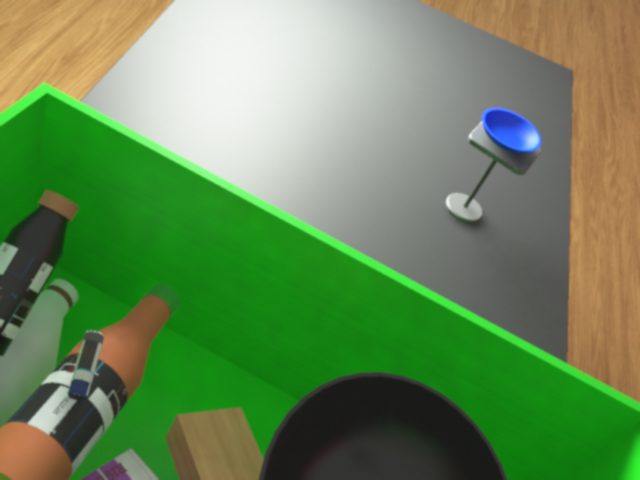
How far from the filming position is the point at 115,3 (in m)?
2.783

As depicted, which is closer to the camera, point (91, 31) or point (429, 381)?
point (429, 381)

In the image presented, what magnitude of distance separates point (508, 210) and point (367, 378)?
674 millimetres

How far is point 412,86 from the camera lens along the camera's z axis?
1.303 metres

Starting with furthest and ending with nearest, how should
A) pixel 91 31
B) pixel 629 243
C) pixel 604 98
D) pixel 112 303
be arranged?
1. pixel 604 98
2. pixel 629 243
3. pixel 91 31
4. pixel 112 303

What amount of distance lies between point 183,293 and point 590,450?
1.344 ft

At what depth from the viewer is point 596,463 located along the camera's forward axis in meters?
0.687

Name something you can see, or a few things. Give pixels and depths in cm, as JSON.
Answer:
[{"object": "battery", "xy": [85, 366], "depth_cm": 56.1}, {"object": "bowl", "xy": [510, 131], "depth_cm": 104.3}]

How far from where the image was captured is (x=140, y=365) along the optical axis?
0.619 m

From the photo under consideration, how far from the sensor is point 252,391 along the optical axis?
2.605ft

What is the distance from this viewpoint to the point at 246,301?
0.742 metres

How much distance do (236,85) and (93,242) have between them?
45.0 cm

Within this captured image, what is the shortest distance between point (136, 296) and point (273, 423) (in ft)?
0.632

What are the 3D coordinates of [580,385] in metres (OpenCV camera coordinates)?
(0.220, 0.123, 0.650)

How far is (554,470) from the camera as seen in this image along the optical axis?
0.725m

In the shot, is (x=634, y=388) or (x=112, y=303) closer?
(x=112, y=303)

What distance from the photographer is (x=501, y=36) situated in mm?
3609

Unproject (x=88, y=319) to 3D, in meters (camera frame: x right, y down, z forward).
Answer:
(-0.237, 0.081, 0.789)
